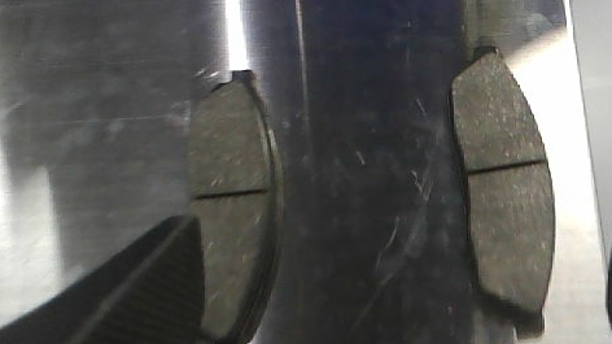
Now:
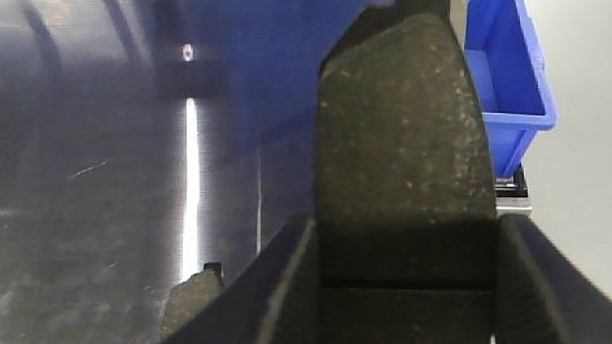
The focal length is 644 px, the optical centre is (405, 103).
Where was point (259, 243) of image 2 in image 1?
[303, 44]
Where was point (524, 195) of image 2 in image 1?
out of view
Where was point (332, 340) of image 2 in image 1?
moved
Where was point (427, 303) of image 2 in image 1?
moved
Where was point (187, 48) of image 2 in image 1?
out of view
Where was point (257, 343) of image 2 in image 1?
on the gripper
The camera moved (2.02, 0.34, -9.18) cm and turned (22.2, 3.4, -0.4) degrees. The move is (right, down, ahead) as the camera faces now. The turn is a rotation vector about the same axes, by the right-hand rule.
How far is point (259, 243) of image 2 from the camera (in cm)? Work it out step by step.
Same point in image 1: (303, 44)
Lens distortion: small
With the camera's turn undone = (303, 44) rotated by (-22.2, -3.4, 0.4) degrees = (257, 299)
Disparity in y = 299 - 243 = 56 px
Pixels from centre = 299 - 103 = 196 px
Depth = (focal length × move down - pixels from centre × move ahead) / disparity = (644 × 0.34 - 196 × (-9.18)) / 56 = (218.96 - (-1799.28)) / 56 = 2018.24 / 56 = 36.0 cm
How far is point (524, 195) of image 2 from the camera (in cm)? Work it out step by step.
Same point in image 1: out of view, so can't triangulate
Estimated depth ≈ 129.6 cm
